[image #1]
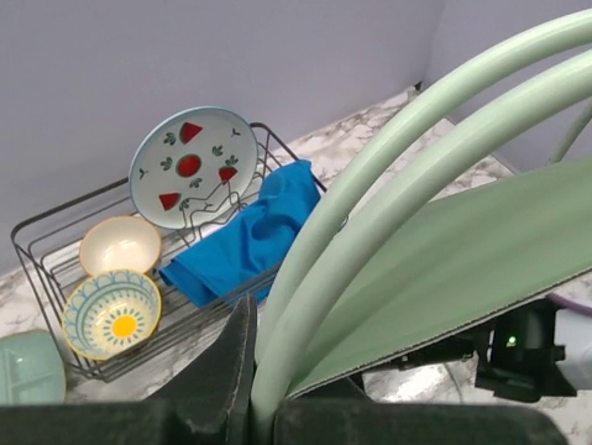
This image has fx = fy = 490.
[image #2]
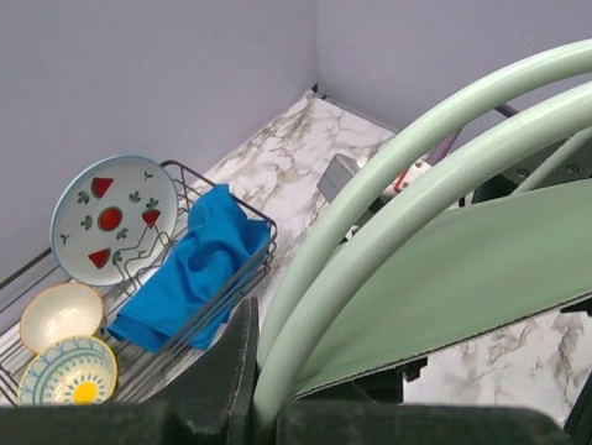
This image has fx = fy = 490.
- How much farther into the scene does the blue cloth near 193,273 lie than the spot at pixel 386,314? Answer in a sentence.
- Along the optical axis, the blue cloth near 193,273 lies beyond the spot at pixel 386,314 by 59.1 cm.
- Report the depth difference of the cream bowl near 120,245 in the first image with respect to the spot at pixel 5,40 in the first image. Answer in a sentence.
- Subtracting the depth of the spot at pixel 5,40 in the first image from that of the cream bowl near 120,245 in the first image gives 18.0 cm.
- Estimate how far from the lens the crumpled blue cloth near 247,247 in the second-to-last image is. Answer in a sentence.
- The range from the camera to the crumpled blue cloth near 247,247 in the second-to-last image is 66.5 cm.
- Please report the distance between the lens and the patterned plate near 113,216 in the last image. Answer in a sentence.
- The distance between the lens and the patterned plate near 113,216 in the last image is 71.3 cm.
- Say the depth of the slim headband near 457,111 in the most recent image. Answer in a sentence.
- Along the camera's viewing axis, the slim headband near 457,111 in the most recent image is 8.1 cm out.
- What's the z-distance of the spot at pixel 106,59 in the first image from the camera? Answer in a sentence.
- The spot at pixel 106,59 in the first image is at a depth of 60.9 cm.
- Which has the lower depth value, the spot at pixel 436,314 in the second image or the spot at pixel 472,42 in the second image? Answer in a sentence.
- Between the spot at pixel 436,314 in the second image and the spot at pixel 472,42 in the second image, the one that comes first in depth is the spot at pixel 436,314 in the second image.
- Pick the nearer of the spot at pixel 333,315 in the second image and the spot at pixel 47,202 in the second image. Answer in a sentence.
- Depth-wise, of the spot at pixel 333,315 in the second image and the spot at pixel 47,202 in the second image, the nearer is the spot at pixel 333,315 in the second image.
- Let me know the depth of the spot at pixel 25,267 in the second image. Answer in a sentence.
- The distance between the lens and the spot at pixel 25,267 in the second image is 67.6 cm.
